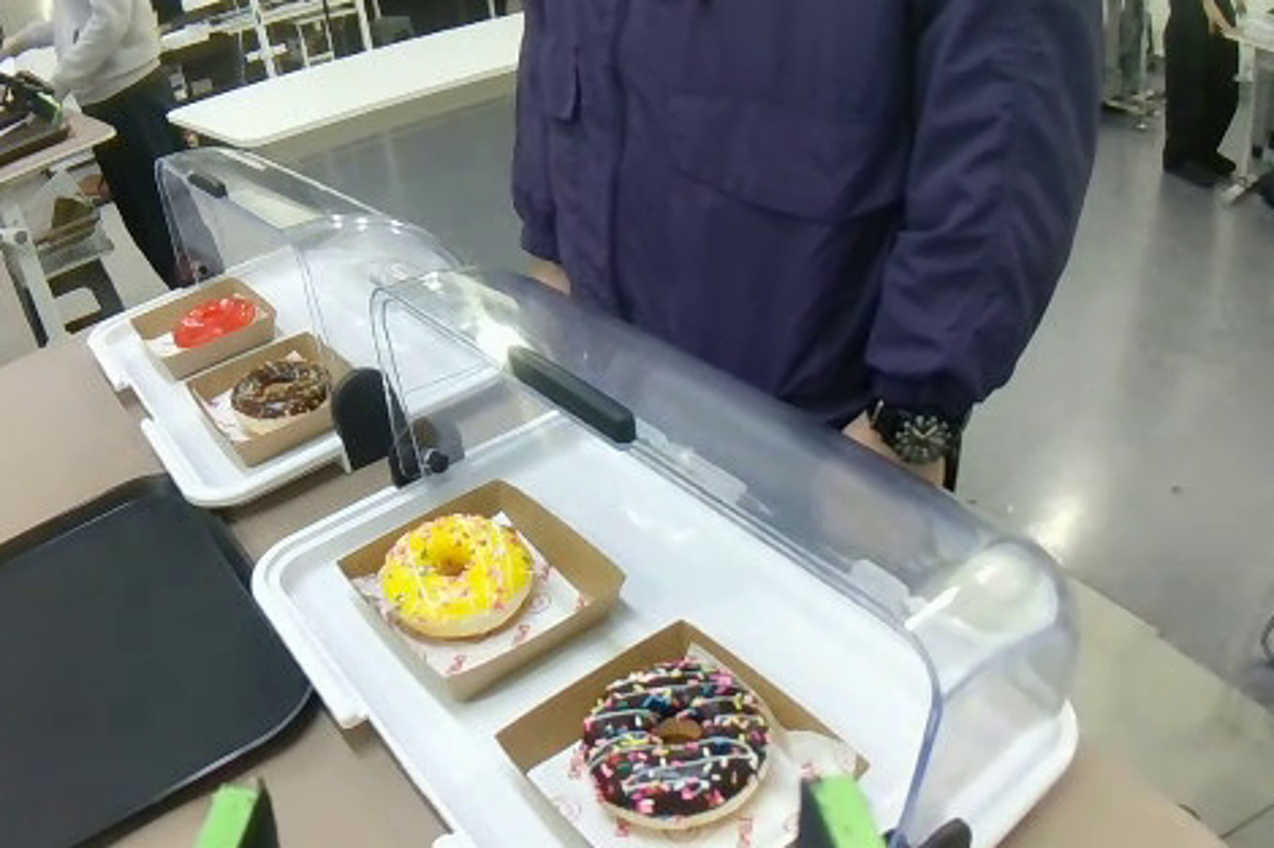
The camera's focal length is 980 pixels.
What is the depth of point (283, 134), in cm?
171.2
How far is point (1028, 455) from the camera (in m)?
1.939
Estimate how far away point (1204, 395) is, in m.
1.984
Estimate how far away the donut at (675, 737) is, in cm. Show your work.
Physical span ≈ 8.9 cm
Edges: (591, 771), (766, 721)
Span in the image = √((766 - 591)² + (771 - 721)²) = 182 px
Depth = focal length × physical span / span in the image = 980 × 8.9 / 182 = 47.9 cm
